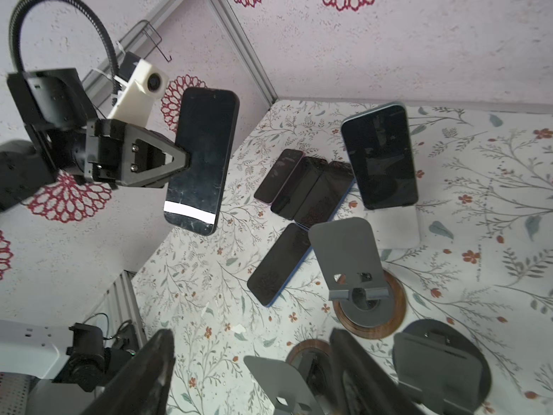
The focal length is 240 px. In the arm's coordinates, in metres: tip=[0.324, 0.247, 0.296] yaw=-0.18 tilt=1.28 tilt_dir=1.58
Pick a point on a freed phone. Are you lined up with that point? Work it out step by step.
Freed phone: pixel (205, 147)
Going straight down, the gripper lands at: (386, 406)
Error right in the image ≈ -0.063 m
Error up in the image ≈ 0.192 m
Image right, in the arm's axes = (cos(yaw), sin(yaw)) = (cos(-0.18), sin(-0.18)) = (0.984, -0.179)
Image up, in the arm's axes = (-sin(yaw), cos(yaw)) = (0.179, 0.984)
Move = error right · image right + error up · image up = -0.063 · (0.984, -0.179) + 0.192 · (0.179, 0.984) = (-0.028, 0.200) m
New position = tip + move = (0.324, 0.247) + (-0.028, 0.200) = (0.296, 0.447) m
Distance to move = √((-0.028)² + 0.200²) = 0.202 m
Lined up (within 0.02 m)? 0.202 ≥ 0.02, so no
